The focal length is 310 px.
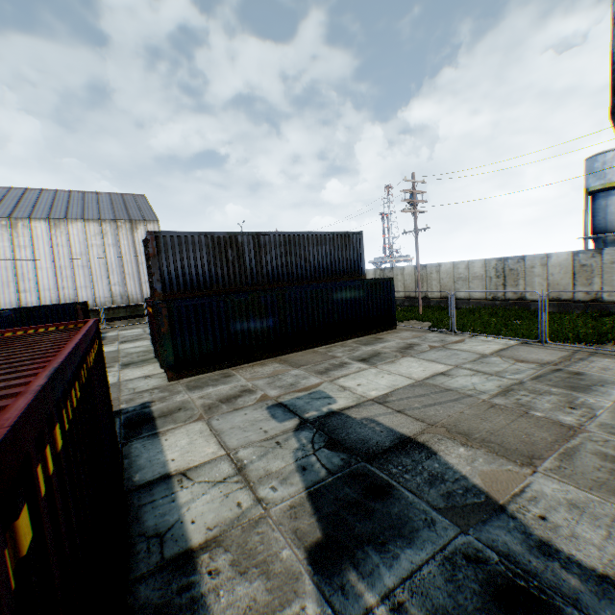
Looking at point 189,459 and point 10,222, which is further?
point 10,222

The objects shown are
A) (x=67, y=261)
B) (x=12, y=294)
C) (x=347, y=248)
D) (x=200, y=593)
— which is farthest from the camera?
(x=67, y=261)

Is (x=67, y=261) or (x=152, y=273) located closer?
(x=152, y=273)

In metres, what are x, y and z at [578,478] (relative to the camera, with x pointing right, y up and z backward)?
(4.28, -2.69, -4.85)

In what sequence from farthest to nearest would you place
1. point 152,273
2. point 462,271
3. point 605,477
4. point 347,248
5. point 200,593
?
point 462,271 → point 347,248 → point 152,273 → point 605,477 → point 200,593

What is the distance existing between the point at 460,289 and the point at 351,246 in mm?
10366

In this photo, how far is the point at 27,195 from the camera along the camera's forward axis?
35.8m

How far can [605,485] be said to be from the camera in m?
4.64

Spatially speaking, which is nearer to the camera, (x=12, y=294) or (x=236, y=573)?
(x=236, y=573)

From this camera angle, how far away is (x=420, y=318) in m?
20.2

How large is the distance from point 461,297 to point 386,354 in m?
14.0

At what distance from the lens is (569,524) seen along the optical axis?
4.04 metres

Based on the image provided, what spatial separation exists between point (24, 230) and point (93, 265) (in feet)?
21.0

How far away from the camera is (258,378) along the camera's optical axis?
11125 millimetres

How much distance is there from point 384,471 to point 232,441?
11.1 ft

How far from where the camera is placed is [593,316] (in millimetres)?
15086

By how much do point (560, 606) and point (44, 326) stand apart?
8577 millimetres

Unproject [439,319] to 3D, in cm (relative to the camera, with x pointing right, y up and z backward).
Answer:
(837, -76, -1948)

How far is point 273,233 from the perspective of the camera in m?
16.3

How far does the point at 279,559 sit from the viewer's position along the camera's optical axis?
12.8 feet

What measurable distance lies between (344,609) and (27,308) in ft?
77.9

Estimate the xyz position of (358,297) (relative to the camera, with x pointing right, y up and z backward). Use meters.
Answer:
(2.72, 0.53, -16.30)

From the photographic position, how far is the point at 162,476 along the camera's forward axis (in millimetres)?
5828
